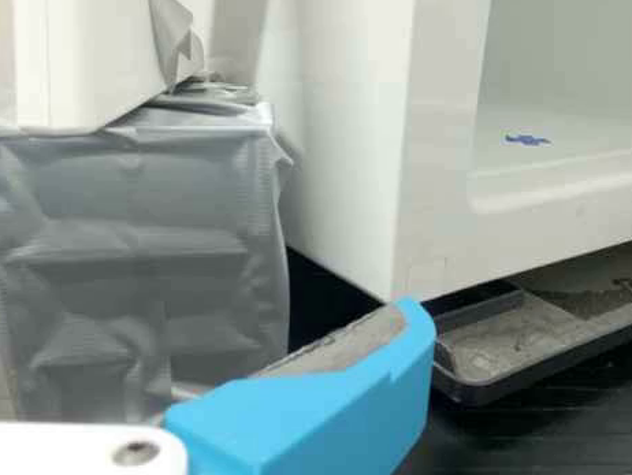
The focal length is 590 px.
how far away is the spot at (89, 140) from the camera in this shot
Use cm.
17.5

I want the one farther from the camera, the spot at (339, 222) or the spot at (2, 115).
spot at (339, 222)

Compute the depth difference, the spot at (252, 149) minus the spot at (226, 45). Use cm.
-10.7

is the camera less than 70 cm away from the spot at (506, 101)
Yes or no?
yes

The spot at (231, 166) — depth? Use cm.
18.4

